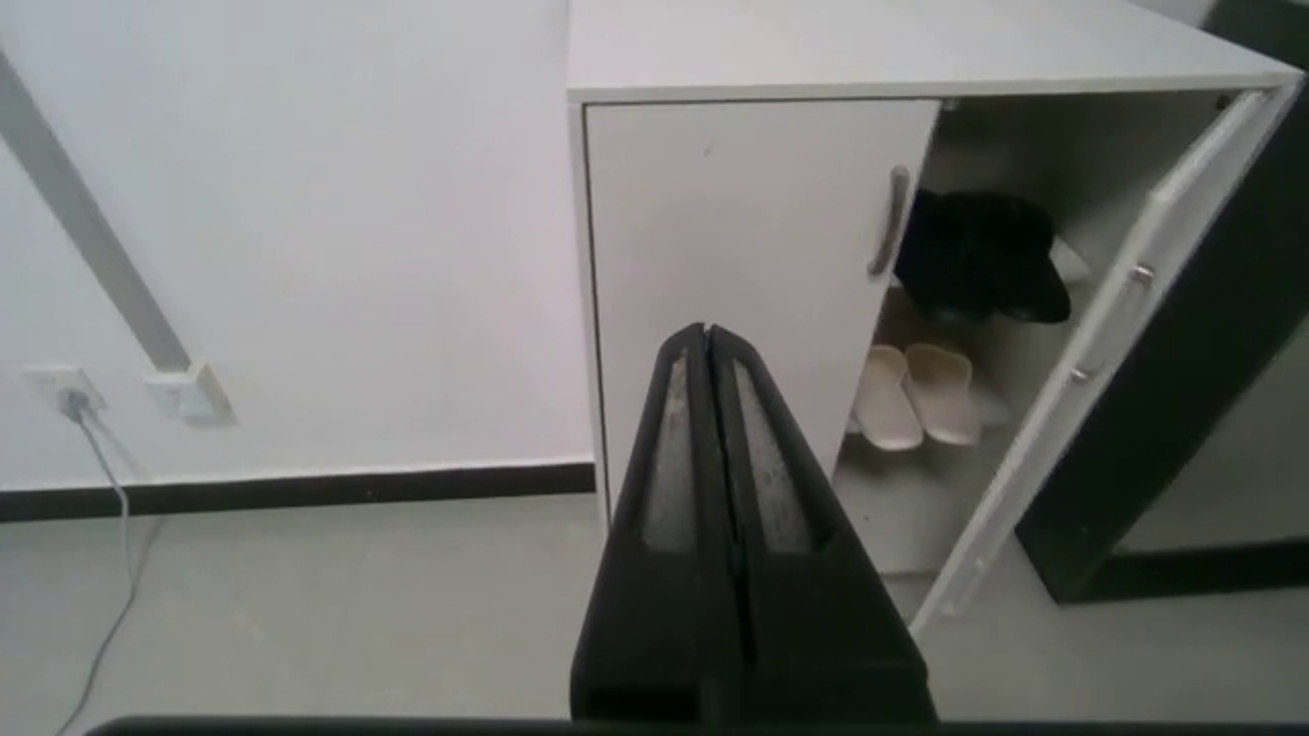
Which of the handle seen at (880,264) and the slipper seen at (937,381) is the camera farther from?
That would be the slipper.

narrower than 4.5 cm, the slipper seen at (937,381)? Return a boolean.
False

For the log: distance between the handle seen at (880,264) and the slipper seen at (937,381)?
Straight line: 345 mm.

